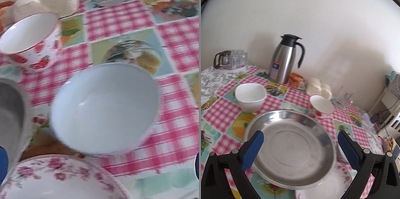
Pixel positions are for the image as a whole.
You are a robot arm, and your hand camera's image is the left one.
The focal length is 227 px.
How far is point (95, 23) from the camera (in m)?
0.438
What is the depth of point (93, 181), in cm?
20.7
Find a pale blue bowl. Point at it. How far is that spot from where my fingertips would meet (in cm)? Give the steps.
Where the fingertips would meet: at (101, 143), depth ≈ 12.9 cm
Pale blue bowl: at (107, 108), depth ≈ 25.7 cm
Forward = object depth − fingertip depth = 25.7 − 12.9 = 12.8 cm
Right of the fingertips ≈ 0.8 cm
Down from the fingertips ≈ -0.5 cm
Total distance = √(forward² + right² + down²) = √(12.8² + 0.8² + (-0.5)²) = 12.8 cm
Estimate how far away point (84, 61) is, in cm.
36.7
